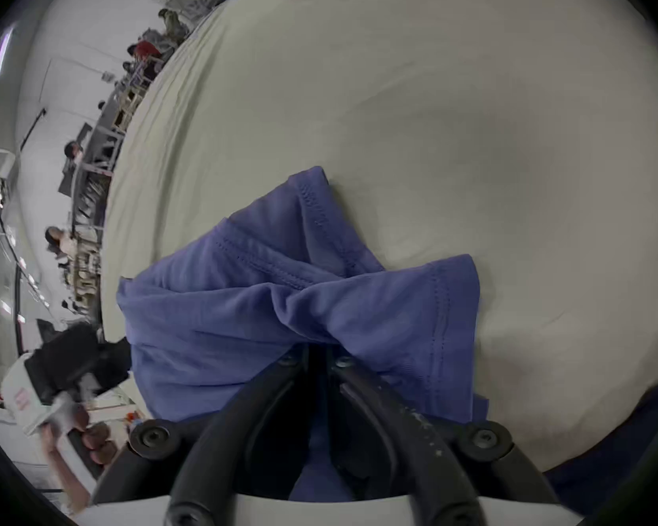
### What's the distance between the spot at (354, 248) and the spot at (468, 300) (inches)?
2.4

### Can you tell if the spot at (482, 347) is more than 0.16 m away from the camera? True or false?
false

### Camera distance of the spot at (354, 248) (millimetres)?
112

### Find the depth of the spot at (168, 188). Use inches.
9.1

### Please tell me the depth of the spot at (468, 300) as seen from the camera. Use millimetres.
87

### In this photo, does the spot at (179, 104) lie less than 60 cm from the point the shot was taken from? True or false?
true

